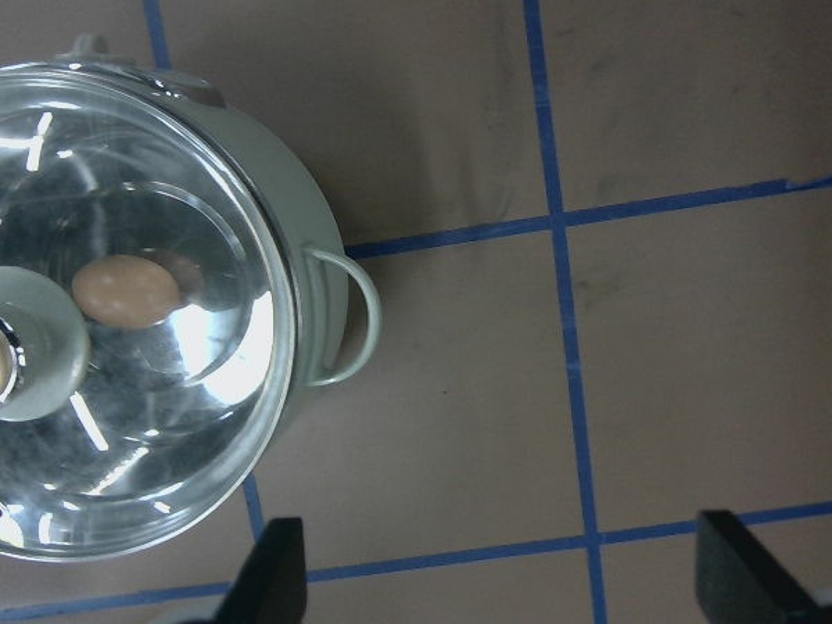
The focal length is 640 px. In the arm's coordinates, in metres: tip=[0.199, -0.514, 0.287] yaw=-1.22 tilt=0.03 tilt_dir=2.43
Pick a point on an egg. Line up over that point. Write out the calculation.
Egg: pixel (121, 290)
Going straight down, the gripper lands at: (478, 329)
Gap right in the picture: about -0.206 m
Gap up in the picture: about 0.039 m
Picture right, in the arm's axes = (cos(yaw), sin(yaw)) = (cos(-1.22), sin(-1.22)) = (0.344, -0.939)
Picture up, in the arm's axes = (-sin(yaw), cos(yaw)) = (0.939, 0.344)
Move = gap right * picture right + gap up * picture up = -0.206 * (0.344, -0.939) + 0.039 * (0.939, 0.344) = (-0.034, 0.207) m
Target = tip + move = (0.199, -0.514) + (-0.034, 0.207) = (0.165, -0.307) m
Distance to move = sqrt((-0.034)^2 + 0.207^2) = 0.210 m
Already lined up (within 0.02 m)? 0.210 >= 0.02, so no
